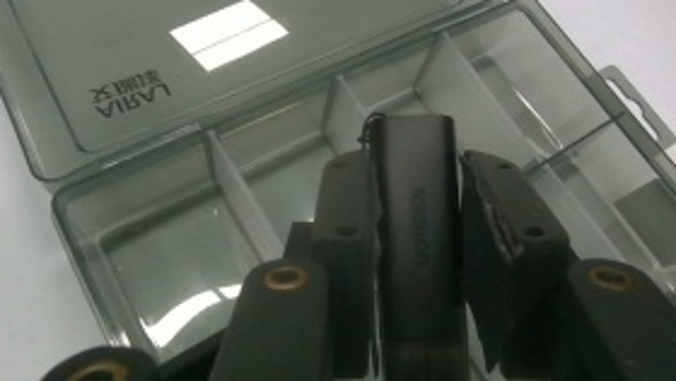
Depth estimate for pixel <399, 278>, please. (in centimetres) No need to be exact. roughly 9 cm
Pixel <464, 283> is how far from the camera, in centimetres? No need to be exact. roughly 9 cm
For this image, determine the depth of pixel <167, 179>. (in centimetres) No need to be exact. roughly 20 cm
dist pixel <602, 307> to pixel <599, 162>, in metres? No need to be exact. roughly 0.18 m
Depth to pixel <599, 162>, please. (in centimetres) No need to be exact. roughly 22 cm
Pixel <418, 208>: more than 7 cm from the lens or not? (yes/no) yes
